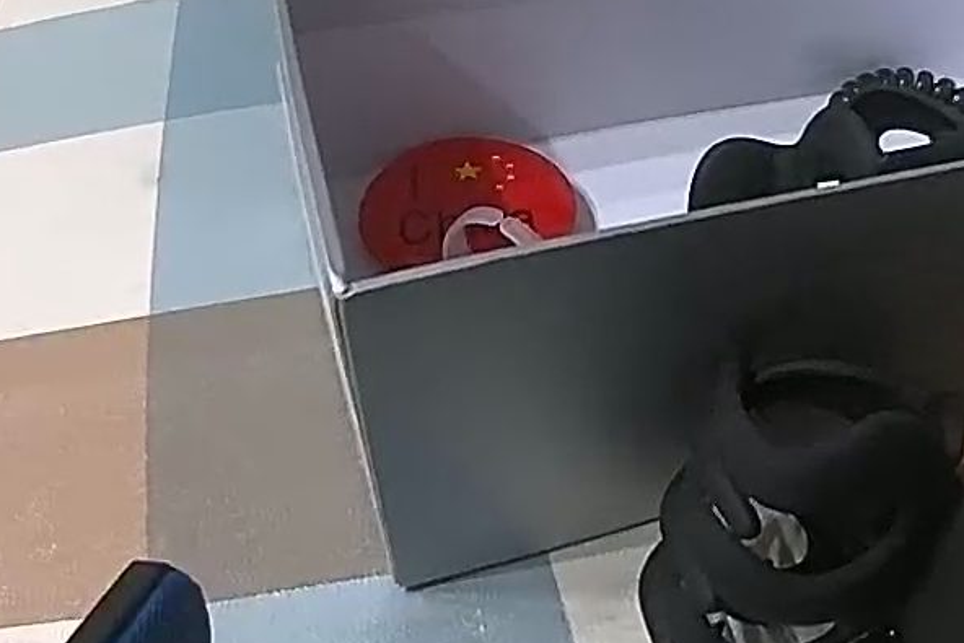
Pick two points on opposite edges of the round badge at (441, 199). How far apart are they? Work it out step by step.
Physical size ≈ 4.2 cm
Endpoints: (359, 217), (563, 175)
Size in pixels = √((563 − 359)² + (217 − 175)²) = 208 px
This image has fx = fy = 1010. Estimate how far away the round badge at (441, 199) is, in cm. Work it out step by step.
Depth = focal length × physical size / size in pixels = 1010 × 4.2 / 208 = 20.4 cm
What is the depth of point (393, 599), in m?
0.144
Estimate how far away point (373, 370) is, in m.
0.110
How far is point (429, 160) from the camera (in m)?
0.200
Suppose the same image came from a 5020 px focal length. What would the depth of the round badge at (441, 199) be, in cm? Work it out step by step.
Depth = focal length × physical size / size in pixels = 5020 × 4.2 / 208 = 101.4 cm
